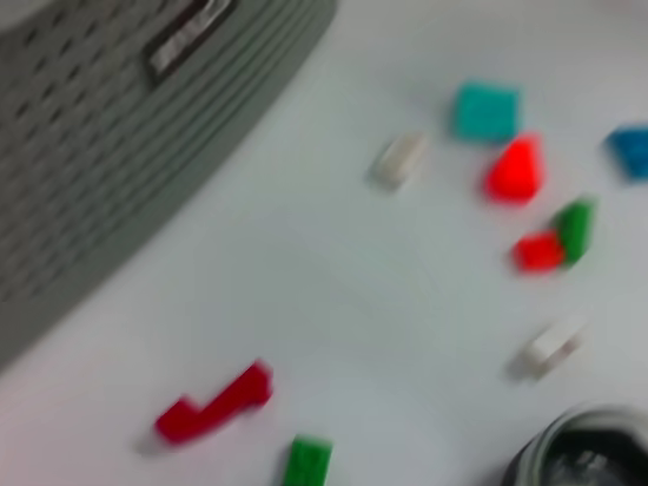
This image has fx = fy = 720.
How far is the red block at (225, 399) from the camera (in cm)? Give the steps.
Real span ≈ 5.0 cm
Endpoints: (156, 434), (271, 377)
Apparent span = √((271 − 156)² + (434 − 377)²) = 128 px
Distance from the camera = focal length × real span / apparent span = 720 × 5.0 / 128 = 28.1 cm
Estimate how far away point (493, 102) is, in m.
0.394
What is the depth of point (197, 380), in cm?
30.4
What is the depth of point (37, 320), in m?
0.283
